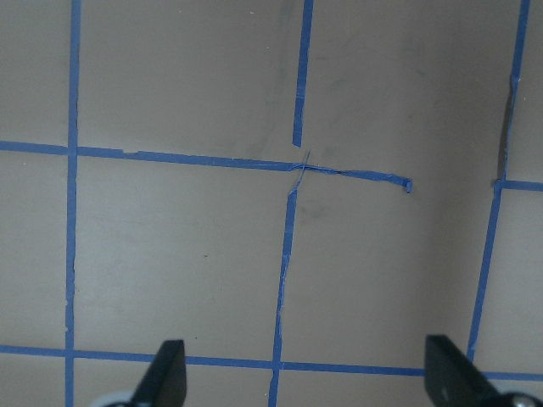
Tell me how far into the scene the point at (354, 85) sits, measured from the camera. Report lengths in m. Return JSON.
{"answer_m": 0.429}
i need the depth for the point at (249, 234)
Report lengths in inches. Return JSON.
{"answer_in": 17.7}
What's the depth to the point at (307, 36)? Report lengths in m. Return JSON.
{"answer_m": 0.420}
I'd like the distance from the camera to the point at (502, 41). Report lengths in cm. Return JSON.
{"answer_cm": 42.7}
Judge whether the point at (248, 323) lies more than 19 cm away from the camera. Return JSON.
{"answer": true}
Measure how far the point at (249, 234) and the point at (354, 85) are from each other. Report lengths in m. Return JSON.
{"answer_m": 0.201}
